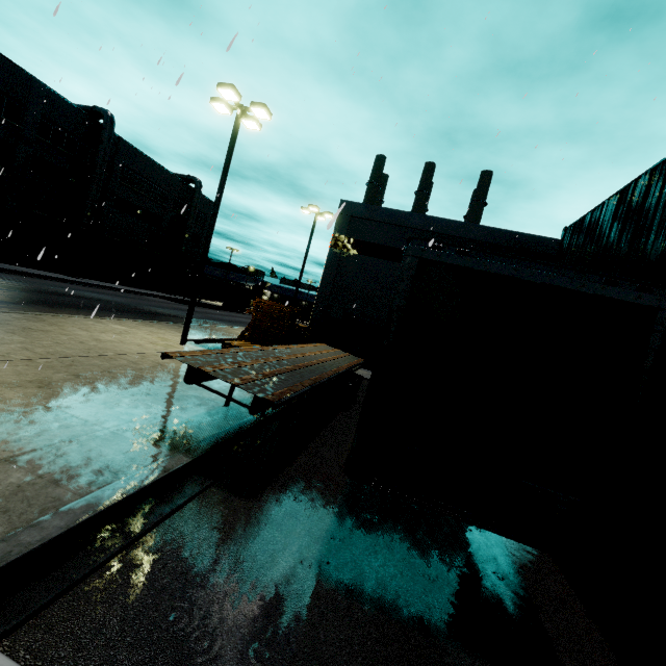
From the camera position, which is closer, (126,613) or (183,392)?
(126,613)

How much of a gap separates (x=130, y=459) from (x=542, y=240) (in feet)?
77.4

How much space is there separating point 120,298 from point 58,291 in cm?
593

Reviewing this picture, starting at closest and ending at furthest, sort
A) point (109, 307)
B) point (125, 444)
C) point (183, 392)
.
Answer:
point (125, 444), point (183, 392), point (109, 307)

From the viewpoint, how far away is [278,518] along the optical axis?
476cm

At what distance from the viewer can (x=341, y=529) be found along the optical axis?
4.91 m

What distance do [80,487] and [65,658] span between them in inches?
72.8

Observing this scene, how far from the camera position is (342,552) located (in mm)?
4426

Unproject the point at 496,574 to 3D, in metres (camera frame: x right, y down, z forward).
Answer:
(2.37, 3.49, 4.81)

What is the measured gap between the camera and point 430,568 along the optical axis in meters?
4.56

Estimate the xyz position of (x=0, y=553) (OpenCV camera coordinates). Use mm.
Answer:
(-2847, 1885, 2852)

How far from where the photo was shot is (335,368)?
973 cm

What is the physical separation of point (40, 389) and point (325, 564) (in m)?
6.03

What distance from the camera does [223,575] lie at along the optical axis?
11.7ft

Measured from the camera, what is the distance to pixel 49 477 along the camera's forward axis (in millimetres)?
3967

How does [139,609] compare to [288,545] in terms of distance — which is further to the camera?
[288,545]

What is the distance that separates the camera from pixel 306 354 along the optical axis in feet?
34.2

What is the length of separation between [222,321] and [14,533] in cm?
2918

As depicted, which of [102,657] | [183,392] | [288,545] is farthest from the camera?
[183,392]

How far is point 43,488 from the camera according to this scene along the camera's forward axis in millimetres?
3758

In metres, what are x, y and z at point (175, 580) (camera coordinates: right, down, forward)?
(-1.59, 2.50, 3.37)

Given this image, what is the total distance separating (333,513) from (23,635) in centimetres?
363

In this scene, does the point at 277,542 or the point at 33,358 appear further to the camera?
the point at 33,358
